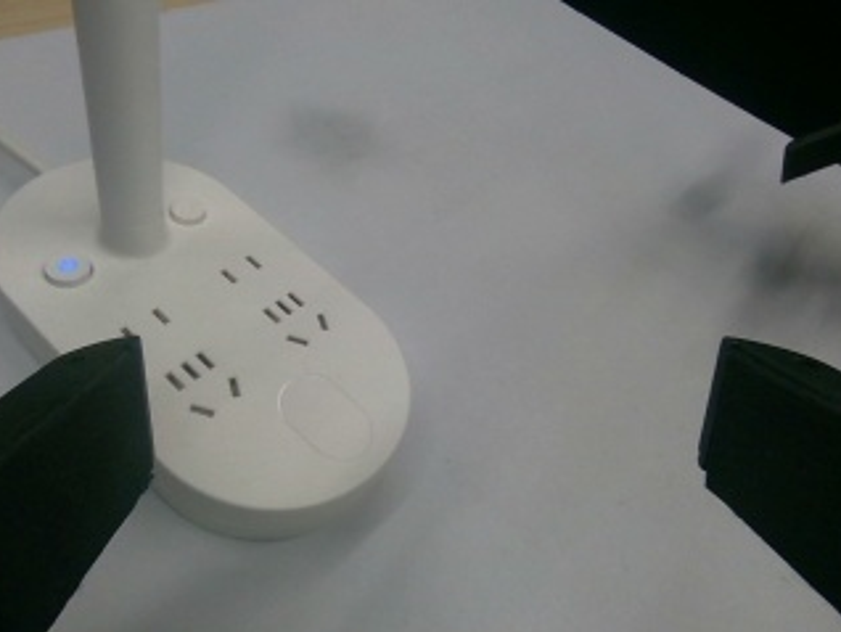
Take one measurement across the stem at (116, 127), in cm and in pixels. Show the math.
Actual size ~ 2.0 cm
Opposite edges: (92, 130), (160, 122)
Apparent size = sqrt((160 - 92)**2 + (130 - 122)**2) = 68 px
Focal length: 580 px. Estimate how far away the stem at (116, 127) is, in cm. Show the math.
Distance = focal length * actual size / apparent size = 580 * 2.0 / 68 = 17.1 cm
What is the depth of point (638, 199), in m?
0.387
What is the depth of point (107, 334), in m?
0.193
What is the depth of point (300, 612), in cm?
18.6
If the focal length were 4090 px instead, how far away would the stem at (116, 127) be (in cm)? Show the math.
Distance = focal length * actual size / apparent size = 4090 * 2.0 / 68 = 120.3 cm
